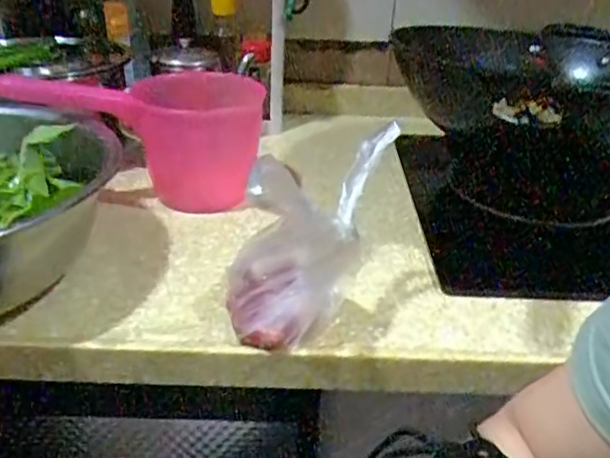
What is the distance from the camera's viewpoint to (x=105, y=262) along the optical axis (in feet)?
1.815

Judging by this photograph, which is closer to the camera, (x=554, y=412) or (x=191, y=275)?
(x=554, y=412)

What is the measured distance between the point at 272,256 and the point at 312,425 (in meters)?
0.160

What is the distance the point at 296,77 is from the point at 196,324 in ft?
1.603

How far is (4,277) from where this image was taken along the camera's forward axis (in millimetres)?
478

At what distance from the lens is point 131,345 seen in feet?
1.510

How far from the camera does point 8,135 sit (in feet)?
1.908

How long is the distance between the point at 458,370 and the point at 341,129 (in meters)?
0.475

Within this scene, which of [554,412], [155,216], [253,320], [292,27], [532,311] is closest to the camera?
[554,412]

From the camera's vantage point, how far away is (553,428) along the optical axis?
0.333m

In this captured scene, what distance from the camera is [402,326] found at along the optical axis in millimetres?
500

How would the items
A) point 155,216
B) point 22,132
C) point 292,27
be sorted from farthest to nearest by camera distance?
point 292,27 > point 155,216 > point 22,132

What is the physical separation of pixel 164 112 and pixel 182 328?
0.798ft

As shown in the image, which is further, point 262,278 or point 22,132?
point 22,132

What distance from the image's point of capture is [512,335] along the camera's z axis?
0.489 metres

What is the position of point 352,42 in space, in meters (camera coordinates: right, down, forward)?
(0.072, -0.281, 0.893)

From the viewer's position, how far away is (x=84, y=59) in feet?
2.276

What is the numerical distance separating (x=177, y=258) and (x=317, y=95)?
17.23 inches

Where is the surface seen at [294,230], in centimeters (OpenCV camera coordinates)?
(-0.8, 0.1, 47.1)

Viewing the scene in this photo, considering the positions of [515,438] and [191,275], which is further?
[191,275]

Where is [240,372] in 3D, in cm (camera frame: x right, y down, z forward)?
(-5.1, 11.3, 46.8)

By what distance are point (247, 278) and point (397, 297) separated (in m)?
0.147

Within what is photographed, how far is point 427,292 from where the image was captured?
540 mm
